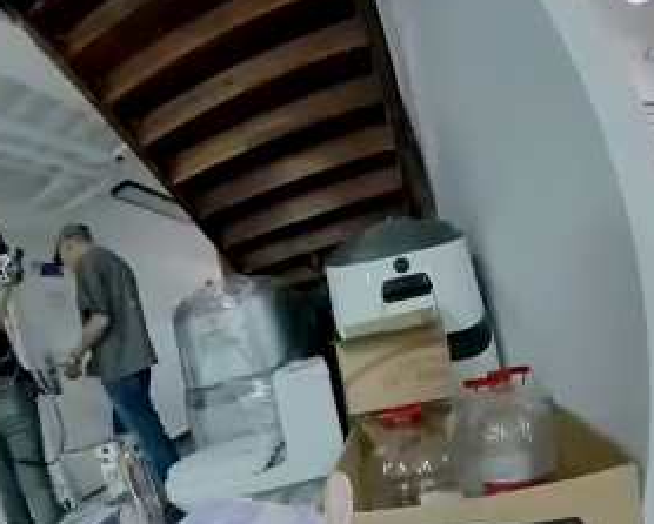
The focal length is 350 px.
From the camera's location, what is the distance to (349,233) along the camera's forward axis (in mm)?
2429

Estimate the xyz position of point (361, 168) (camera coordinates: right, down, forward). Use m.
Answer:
(0.197, -0.544, 2.158)

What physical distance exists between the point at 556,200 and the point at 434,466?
66.7 cm

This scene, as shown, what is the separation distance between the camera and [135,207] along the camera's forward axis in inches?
132.94

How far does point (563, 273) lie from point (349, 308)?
2.323 feet

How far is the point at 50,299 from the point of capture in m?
2.217

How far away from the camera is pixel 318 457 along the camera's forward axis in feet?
3.029

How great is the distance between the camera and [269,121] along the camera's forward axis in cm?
190.0

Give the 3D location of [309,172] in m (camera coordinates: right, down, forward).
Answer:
(-0.092, -0.500, 2.074)

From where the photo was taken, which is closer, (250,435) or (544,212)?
(544,212)

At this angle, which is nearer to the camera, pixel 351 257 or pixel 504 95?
pixel 504 95

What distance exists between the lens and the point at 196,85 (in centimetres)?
173.8

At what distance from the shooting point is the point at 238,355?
140.6 centimetres

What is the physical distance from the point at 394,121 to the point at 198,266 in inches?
113.73

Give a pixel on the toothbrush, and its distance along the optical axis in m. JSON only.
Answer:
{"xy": [337, 501], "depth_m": 0.158}

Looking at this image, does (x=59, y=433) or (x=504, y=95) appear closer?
(x=504, y=95)

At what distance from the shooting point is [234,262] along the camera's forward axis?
8.223 feet

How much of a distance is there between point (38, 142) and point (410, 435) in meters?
2.621
